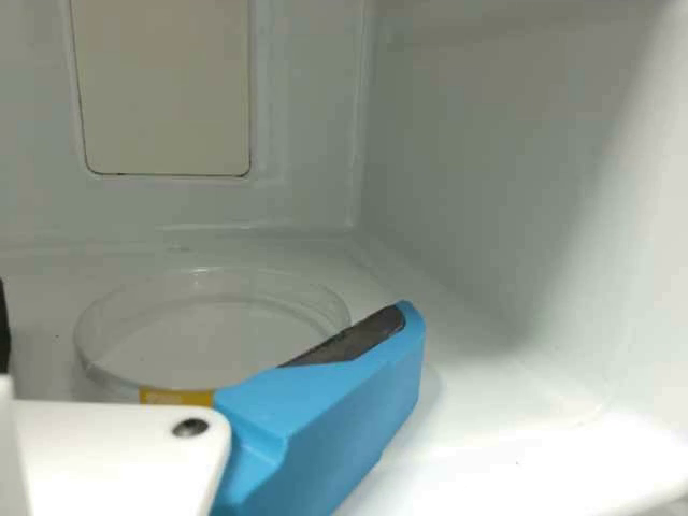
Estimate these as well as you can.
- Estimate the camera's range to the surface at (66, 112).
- 0.290 metres.
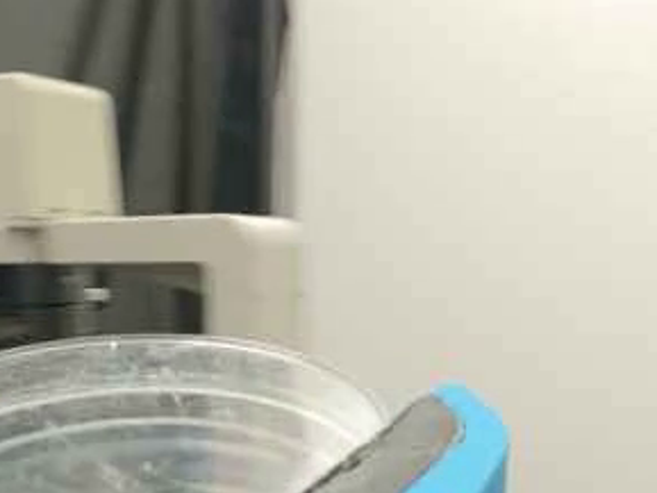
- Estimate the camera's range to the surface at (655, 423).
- 1.150 metres.
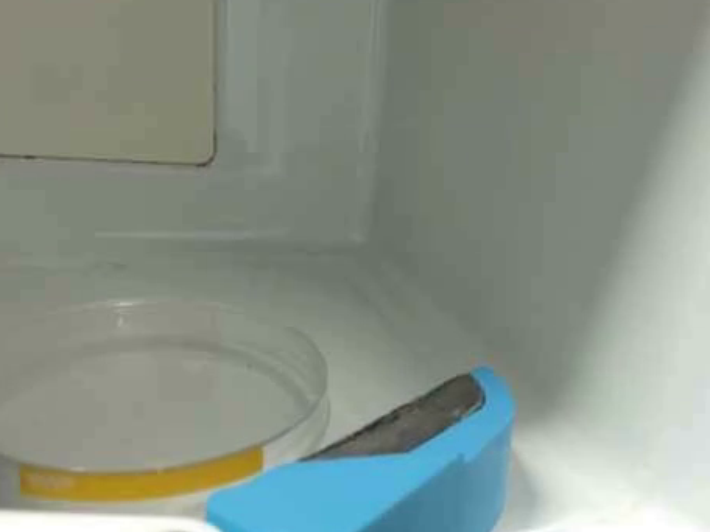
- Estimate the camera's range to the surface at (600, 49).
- 0.195 metres.
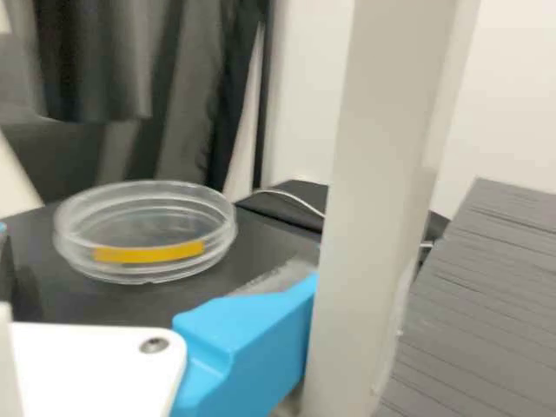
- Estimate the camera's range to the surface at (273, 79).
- 1.045 metres.
